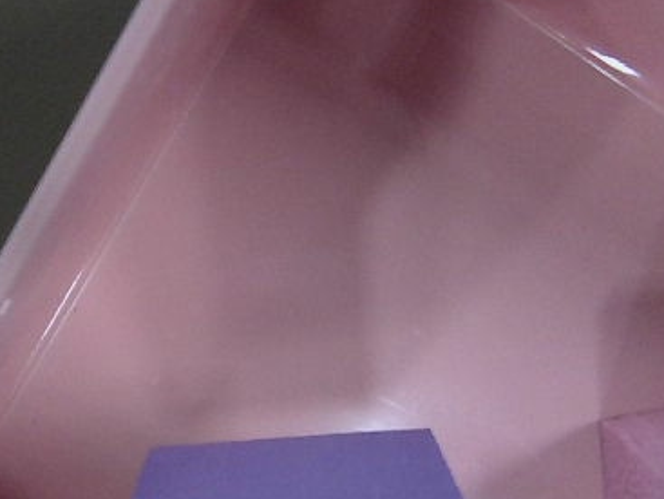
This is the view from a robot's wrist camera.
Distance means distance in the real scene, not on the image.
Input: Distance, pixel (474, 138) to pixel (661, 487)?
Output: 10 centimeters
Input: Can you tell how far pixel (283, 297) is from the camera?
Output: 24 centimeters
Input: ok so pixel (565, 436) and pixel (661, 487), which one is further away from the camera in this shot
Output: Pixel (565, 436)
